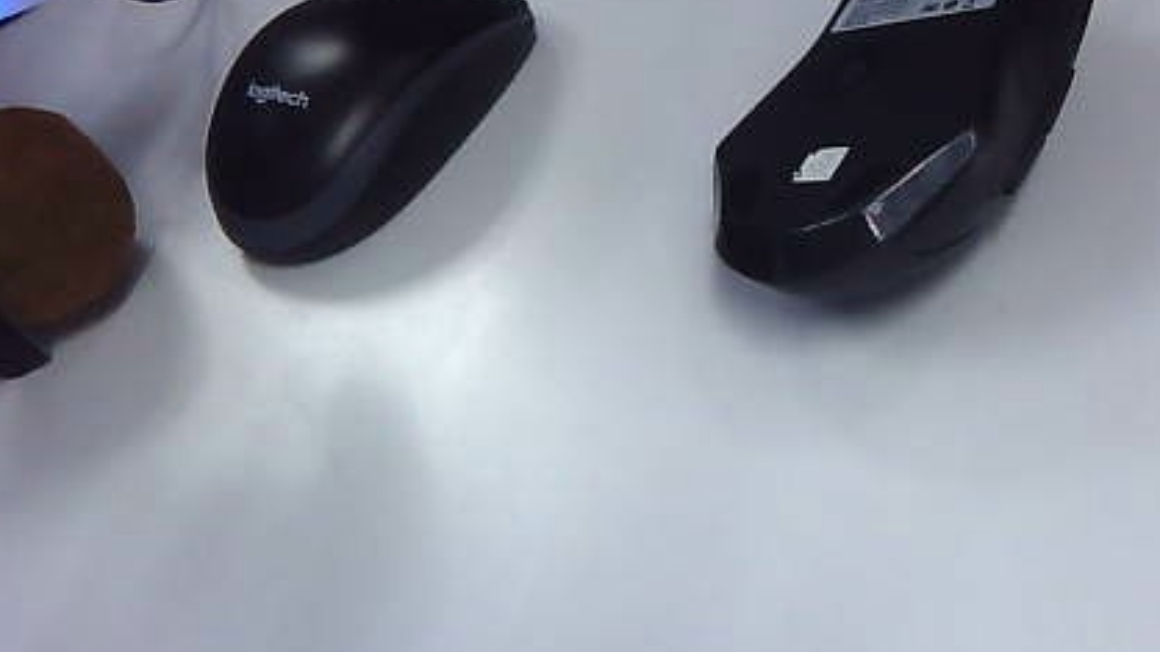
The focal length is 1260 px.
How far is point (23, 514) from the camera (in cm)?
29.4
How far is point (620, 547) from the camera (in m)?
0.262
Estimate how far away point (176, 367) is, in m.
0.315
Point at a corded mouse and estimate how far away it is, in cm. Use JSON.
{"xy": [351, 95], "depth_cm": 31.9}
